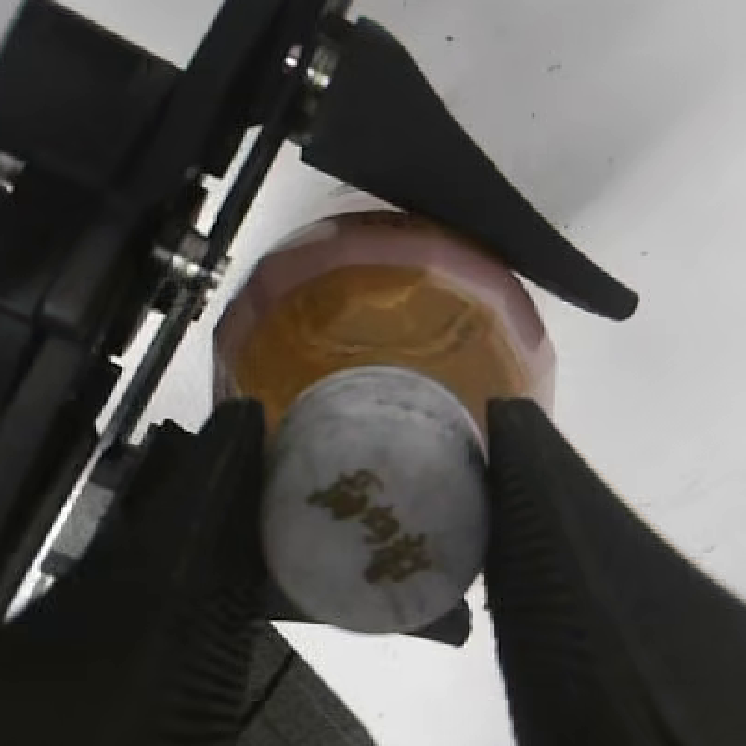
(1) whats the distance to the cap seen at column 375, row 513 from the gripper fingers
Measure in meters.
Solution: 0.016 m
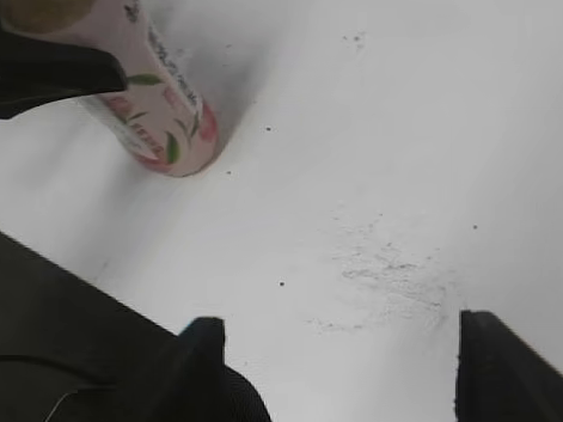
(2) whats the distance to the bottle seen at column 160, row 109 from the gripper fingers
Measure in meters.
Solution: 0.272 m
